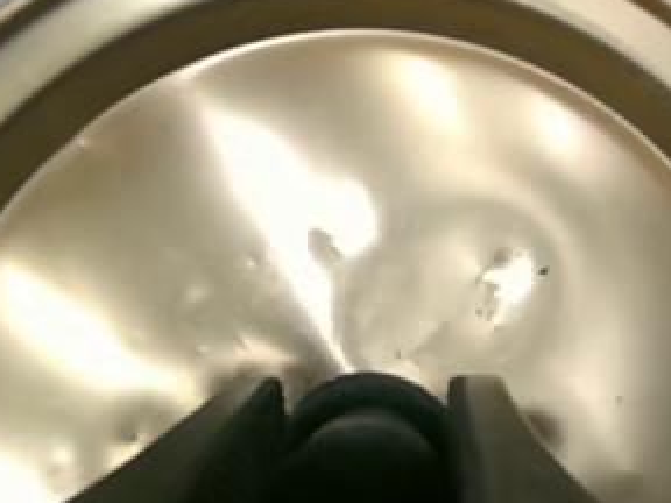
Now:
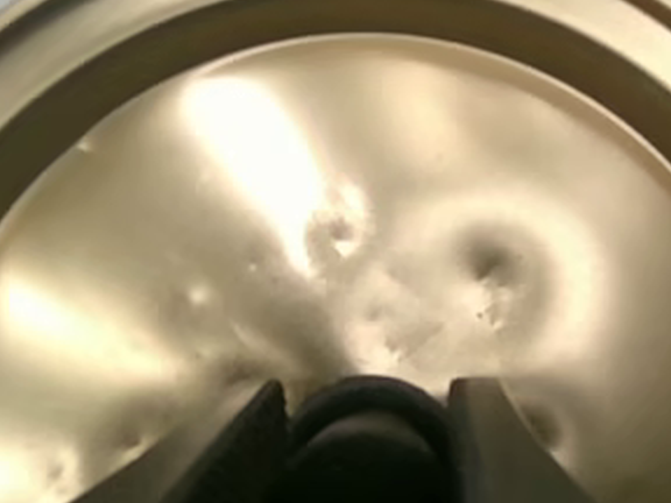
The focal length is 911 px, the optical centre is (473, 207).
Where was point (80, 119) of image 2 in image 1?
moved
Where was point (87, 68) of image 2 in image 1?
moved
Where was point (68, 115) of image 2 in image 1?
moved
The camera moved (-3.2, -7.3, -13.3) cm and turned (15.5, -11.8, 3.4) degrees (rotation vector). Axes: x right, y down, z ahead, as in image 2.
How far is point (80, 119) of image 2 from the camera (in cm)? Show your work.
Match in image 1: it moved, so can't triangulate
Estimated depth ~ 15.3 cm
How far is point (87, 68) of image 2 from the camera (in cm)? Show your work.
Match in image 1: it moved, so can't triangulate
Estimated depth ~ 14.9 cm
